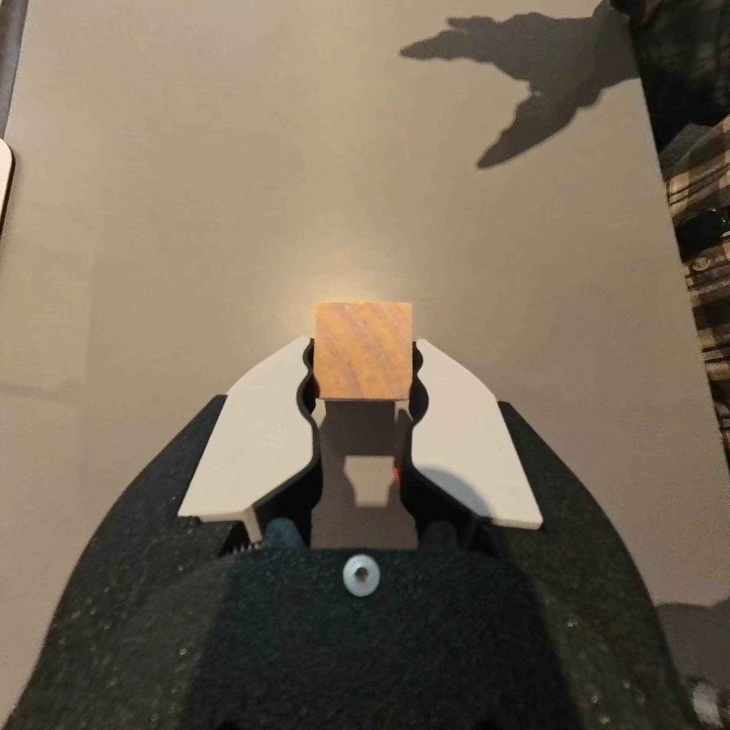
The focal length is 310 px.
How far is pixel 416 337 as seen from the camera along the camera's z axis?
0.801 ft

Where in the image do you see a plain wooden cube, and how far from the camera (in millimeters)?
[364,351], 120 millimeters

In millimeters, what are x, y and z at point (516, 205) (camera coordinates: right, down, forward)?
(132, -139, 267)

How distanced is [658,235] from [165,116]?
445 mm

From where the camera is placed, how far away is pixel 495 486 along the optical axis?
0.068m

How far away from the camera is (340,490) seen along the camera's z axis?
8.82 inches

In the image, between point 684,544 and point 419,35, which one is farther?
point 419,35

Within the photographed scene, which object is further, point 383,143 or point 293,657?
point 383,143

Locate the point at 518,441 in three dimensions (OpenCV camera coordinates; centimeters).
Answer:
(4.0, 2.0, 7.9)

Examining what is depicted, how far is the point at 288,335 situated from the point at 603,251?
0.276 metres

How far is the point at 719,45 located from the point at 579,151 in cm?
17.4

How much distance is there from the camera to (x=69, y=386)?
231 mm

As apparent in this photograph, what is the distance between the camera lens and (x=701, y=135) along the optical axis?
0.376 meters

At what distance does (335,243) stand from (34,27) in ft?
1.152

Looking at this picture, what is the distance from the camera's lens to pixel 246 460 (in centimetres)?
7.2

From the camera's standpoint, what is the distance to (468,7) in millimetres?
301

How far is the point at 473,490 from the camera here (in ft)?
0.220

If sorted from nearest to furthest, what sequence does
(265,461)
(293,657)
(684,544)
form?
(293,657), (265,461), (684,544)
